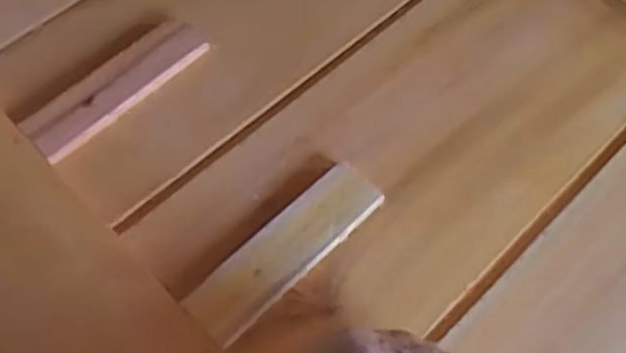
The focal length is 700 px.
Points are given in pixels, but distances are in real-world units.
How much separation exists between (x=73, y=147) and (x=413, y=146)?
0.260m

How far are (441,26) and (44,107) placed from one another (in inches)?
12.95

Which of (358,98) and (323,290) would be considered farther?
(358,98)

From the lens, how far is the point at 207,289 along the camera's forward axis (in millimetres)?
486

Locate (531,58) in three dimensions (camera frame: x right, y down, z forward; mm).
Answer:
(182, -98, 570)

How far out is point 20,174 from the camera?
0.544 m

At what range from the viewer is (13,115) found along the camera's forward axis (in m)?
0.557

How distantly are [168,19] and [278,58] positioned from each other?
99mm

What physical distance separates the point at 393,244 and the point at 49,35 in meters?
0.348

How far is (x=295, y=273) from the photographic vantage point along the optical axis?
48.7 centimetres

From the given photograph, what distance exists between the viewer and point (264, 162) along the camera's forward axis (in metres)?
0.543

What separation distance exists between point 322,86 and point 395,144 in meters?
0.079

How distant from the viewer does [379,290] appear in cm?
48.7

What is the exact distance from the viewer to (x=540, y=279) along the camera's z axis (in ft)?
1.601

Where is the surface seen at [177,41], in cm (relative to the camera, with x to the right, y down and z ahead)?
(-11.2, -11.3, 58.9)

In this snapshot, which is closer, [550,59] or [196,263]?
[196,263]

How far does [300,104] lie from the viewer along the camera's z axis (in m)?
0.564

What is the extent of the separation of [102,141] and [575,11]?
0.410 meters

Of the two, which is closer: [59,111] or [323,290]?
[323,290]

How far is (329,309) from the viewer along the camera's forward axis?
484 mm

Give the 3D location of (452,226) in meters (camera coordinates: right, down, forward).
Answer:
(0.102, 0.037, 0.511)
